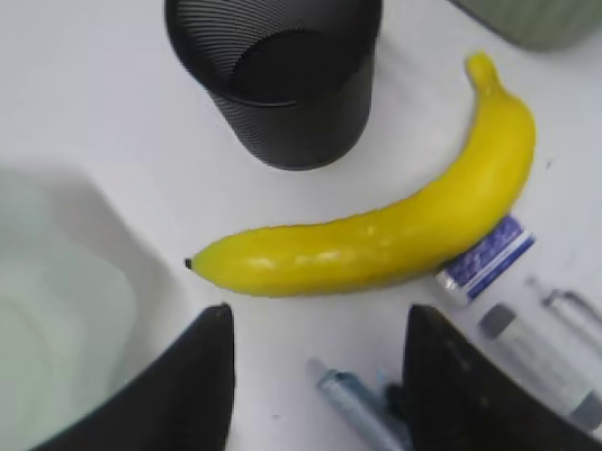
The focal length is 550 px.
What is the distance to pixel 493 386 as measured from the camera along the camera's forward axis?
0.282 ft

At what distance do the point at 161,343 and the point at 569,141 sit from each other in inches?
9.03

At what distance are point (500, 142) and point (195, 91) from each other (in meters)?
0.162

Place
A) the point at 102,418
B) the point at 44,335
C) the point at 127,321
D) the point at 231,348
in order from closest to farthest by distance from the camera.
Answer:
the point at 102,418
the point at 231,348
the point at 127,321
the point at 44,335

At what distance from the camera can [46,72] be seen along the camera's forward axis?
0.316 meters

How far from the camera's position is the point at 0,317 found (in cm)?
29.4

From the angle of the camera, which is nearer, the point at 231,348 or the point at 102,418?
the point at 102,418

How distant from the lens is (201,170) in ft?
0.973

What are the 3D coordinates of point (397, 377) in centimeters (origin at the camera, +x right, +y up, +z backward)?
(4.7, -7.3, -27.1)

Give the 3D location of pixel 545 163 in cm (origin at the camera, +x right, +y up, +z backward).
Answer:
(12.2, 3.1, -27.7)

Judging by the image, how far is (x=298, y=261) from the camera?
25.1cm

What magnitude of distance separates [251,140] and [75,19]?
14.5cm

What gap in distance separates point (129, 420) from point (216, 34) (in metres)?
0.194

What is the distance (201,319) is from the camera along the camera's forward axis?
0.110 metres

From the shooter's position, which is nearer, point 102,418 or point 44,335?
point 102,418

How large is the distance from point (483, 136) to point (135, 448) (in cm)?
22.5

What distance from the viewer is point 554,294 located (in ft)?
0.882

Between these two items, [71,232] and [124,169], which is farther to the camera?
[124,169]

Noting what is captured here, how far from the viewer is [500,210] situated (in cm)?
24.9

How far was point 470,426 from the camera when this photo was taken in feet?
0.254

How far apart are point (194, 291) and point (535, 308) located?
0.168m

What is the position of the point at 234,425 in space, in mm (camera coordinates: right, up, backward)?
(-32, -97, -276)

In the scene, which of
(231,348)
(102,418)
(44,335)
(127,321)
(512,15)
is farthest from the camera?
(44,335)
